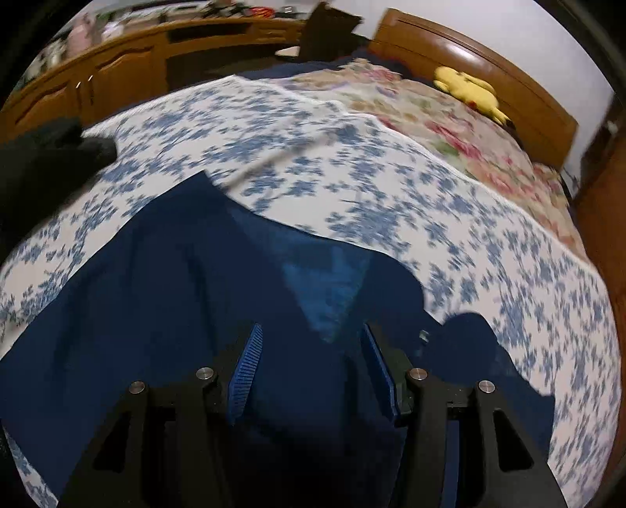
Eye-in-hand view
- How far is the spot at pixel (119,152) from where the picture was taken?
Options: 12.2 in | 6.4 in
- 12.2 in
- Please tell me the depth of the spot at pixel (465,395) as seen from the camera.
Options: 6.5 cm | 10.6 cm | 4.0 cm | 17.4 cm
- 6.5 cm
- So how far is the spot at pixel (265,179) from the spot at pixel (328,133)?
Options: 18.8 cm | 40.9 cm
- 18.8 cm
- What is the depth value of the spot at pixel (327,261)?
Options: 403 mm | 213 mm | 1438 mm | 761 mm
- 213 mm
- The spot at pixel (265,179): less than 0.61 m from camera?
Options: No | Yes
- Yes
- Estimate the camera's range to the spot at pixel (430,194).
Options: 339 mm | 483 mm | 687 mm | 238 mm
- 339 mm
